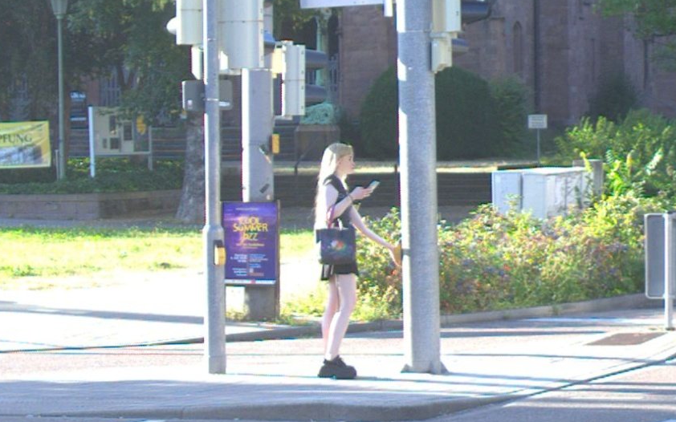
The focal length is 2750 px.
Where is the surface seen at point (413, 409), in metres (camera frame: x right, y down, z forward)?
(0.47, 1.24, 17.25)

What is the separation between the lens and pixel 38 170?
62.0m

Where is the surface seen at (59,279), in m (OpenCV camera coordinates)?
(-3.53, 0.87, 34.89)

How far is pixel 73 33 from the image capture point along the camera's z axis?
6182 cm

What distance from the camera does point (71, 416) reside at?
1789 centimetres

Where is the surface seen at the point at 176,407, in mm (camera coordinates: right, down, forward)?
(-1062, 1280, 18066)

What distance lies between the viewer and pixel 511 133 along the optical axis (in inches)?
2894

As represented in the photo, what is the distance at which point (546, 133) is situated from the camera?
244ft

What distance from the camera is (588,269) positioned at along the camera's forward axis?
104 ft

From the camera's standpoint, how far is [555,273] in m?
32.8

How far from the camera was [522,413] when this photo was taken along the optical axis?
58.8ft

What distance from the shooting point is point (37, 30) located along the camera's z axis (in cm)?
6233
